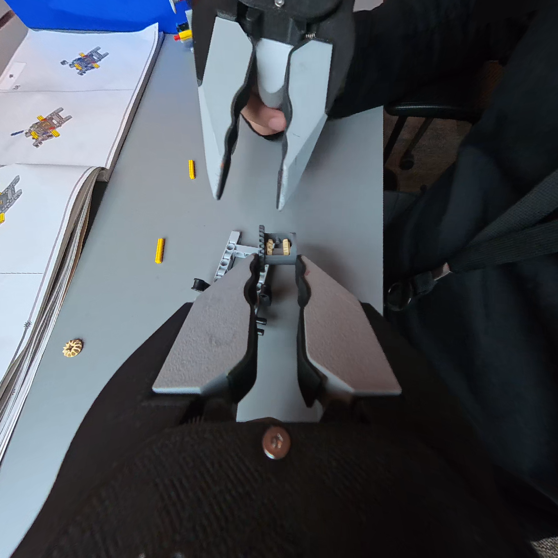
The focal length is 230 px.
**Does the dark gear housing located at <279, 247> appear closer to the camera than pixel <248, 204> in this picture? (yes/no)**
yes

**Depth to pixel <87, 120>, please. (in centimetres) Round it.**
Pixel <87, 120> sits about 27 cm away.

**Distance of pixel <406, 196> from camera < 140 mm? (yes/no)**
no

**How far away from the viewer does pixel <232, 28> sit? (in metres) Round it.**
Pixel <232, 28> sits about 0.14 m away.

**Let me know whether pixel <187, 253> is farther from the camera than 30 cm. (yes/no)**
no

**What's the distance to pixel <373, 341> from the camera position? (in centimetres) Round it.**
8 cm or so.

